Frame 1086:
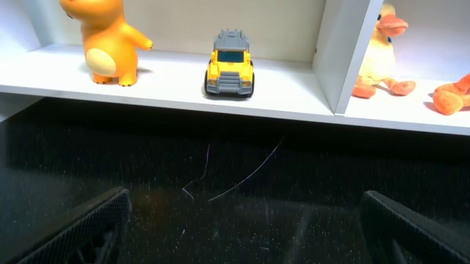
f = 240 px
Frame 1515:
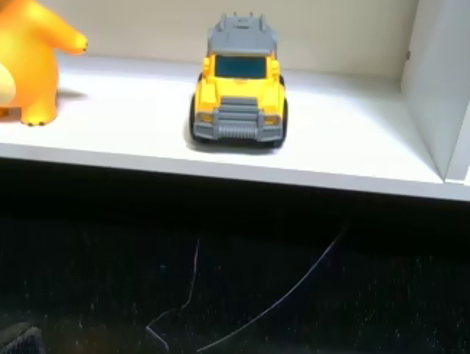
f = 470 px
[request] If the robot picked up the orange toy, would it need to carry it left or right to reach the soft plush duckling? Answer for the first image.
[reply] Left.
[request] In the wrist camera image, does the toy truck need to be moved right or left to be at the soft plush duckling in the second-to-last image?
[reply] Right.
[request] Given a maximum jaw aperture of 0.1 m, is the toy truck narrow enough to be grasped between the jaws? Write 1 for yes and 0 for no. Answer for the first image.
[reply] 1
